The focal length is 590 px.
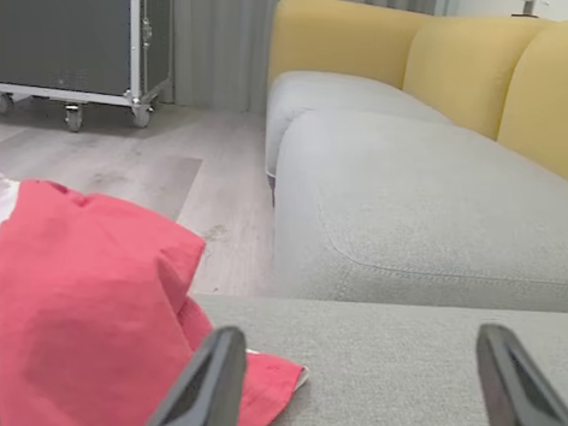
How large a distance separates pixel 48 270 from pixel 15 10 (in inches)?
99.05

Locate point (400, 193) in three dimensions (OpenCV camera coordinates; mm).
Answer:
(164, -27, 825)

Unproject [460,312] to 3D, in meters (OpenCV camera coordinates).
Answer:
(0.135, 0.076, 0.435)

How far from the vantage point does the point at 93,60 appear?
2.498 metres

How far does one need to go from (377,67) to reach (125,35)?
107.0 cm

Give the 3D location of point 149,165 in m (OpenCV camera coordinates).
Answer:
(-0.466, -0.159, 2.197)

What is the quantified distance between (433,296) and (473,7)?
2572 mm

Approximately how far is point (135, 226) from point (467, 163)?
919 mm

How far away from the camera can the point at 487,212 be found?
0.764 m

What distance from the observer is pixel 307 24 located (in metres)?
2.739

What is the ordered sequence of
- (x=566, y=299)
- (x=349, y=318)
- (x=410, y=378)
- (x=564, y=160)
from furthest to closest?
1. (x=564, y=160)
2. (x=566, y=299)
3. (x=349, y=318)
4. (x=410, y=378)

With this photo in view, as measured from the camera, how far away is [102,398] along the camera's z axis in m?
0.203

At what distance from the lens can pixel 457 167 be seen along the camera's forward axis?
103.4cm

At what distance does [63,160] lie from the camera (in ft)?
6.981

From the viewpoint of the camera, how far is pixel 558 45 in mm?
1412

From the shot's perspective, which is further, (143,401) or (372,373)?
(372,373)

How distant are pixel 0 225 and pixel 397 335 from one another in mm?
245

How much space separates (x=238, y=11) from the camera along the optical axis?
11.502ft

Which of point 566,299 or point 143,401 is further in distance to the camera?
point 566,299

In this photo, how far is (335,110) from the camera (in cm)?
155.8

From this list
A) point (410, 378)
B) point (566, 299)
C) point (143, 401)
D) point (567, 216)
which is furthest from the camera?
point (567, 216)

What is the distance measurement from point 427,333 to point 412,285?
0.263 m

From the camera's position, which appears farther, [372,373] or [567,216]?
[567,216]
